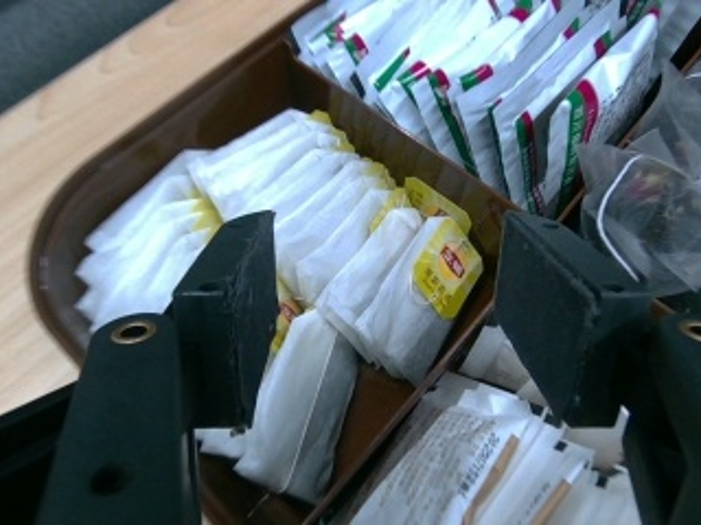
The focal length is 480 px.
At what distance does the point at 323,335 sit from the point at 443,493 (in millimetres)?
62

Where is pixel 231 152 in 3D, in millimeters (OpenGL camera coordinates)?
(-46, 43, -184)

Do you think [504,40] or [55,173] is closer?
[504,40]

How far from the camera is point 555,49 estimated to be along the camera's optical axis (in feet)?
0.57

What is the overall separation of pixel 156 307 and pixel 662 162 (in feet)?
0.54

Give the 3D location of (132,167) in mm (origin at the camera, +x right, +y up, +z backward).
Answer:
(-78, 34, -170)

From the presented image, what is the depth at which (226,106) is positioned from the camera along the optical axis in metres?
0.18

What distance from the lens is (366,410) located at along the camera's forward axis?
17.3cm

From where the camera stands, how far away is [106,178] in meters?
0.16

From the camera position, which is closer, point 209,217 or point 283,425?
point 283,425

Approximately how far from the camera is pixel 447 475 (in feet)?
0.42

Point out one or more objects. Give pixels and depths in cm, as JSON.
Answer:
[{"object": "tea bags", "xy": [334, 289], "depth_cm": 16.5}]

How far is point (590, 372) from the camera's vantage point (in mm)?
78

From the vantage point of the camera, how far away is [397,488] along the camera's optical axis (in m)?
0.13

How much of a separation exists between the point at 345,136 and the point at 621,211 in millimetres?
107

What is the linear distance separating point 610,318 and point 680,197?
0.287 feet

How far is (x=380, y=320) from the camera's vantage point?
6.37 inches
